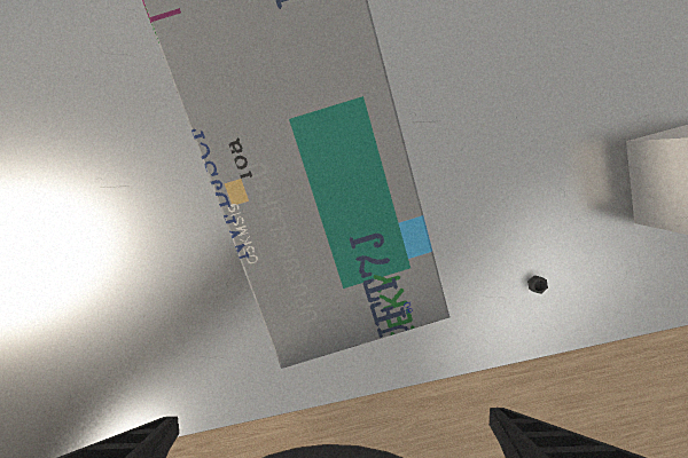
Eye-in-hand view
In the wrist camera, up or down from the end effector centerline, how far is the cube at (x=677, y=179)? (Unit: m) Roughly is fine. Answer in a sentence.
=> In the end effector frame, the vertical misalignment between the approach axis and the cube at (x=677, y=179) is 0.08 metres up.
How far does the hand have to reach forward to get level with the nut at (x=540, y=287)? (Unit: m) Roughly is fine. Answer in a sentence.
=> The along-axis distance from the fingertips to the nut at (x=540, y=287) works out to 0.11 metres.
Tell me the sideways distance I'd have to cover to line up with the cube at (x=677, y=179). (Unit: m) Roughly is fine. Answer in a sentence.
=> Centering the tool tip on the cube at (x=677, y=179) calls for a sideways translation of 0.17 metres right.
